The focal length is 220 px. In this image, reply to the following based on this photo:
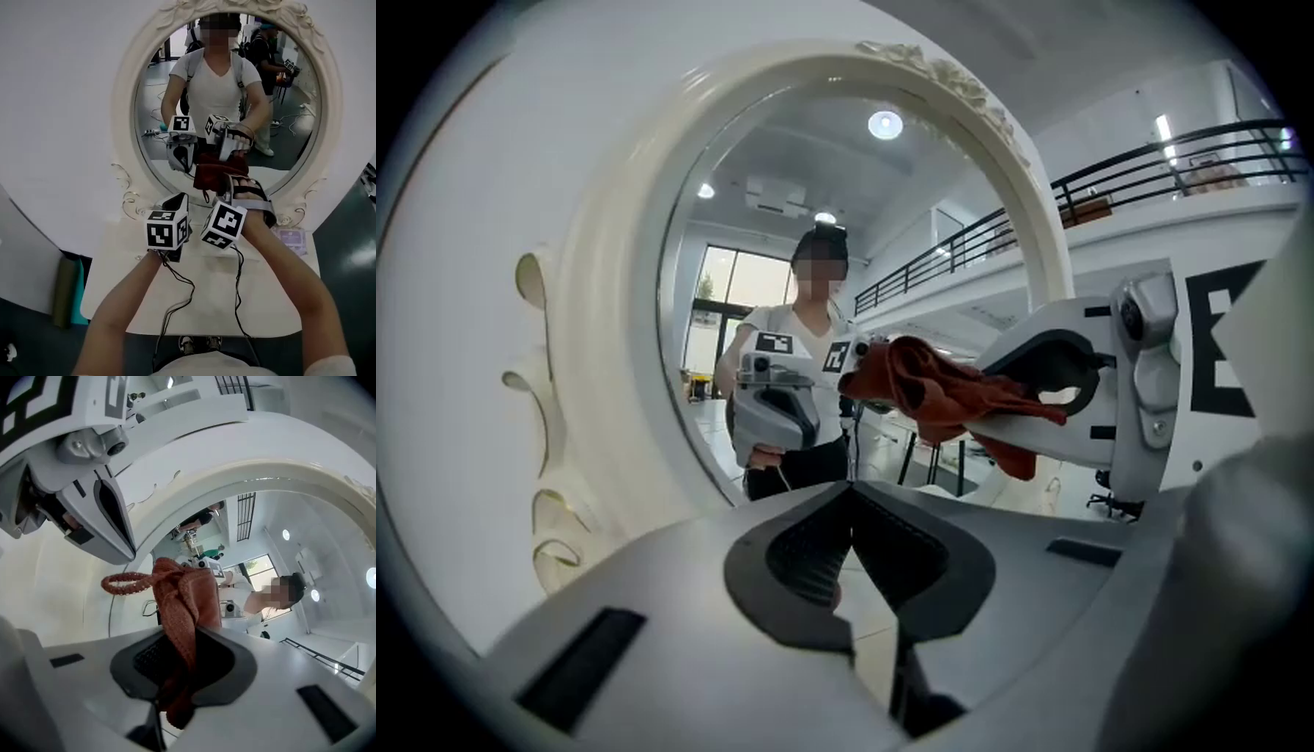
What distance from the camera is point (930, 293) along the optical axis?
11.469 feet

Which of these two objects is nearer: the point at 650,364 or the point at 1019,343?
the point at 650,364

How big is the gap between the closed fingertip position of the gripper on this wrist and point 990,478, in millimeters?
248

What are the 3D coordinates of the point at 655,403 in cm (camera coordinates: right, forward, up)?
(-9.6, 8.9, -1.6)

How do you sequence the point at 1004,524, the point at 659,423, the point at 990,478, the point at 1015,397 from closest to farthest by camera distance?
the point at 1004,524
the point at 659,423
the point at 1015,397
the point at 990,478

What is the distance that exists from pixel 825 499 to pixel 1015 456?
120mm

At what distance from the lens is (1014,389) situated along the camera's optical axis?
0.381ft

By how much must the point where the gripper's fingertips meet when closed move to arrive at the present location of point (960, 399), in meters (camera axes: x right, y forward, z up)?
(0.052, 0.002, 0.039)

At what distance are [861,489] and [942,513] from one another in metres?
0.041

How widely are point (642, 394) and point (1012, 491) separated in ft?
1.214

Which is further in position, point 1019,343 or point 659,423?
point 1019,343

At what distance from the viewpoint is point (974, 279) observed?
8.845ft

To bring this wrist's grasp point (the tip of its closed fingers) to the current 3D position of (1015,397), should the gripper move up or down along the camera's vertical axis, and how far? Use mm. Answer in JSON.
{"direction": "up", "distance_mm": 39}

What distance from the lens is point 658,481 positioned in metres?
0.081

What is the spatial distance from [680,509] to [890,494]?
0.347 ft

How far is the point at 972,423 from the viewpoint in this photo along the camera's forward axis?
13.1 cm

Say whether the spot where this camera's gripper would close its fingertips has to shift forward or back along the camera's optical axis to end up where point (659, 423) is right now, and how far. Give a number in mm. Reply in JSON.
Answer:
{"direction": "back", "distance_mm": 21}

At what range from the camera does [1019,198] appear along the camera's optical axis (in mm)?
241

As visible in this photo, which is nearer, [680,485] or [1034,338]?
[680,485]

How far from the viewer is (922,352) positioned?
0.413 feet

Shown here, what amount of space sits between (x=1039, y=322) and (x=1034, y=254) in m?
0.281

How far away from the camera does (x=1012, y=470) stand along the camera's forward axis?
118 millimetres

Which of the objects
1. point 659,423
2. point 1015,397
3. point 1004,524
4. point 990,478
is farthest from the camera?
point 990,478

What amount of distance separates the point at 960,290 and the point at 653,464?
3578 mm

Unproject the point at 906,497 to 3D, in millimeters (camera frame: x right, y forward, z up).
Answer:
(25, 87, -55)

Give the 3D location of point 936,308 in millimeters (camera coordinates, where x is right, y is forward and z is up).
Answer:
(1440, 3418, 1065)

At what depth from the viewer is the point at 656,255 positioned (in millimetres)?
92
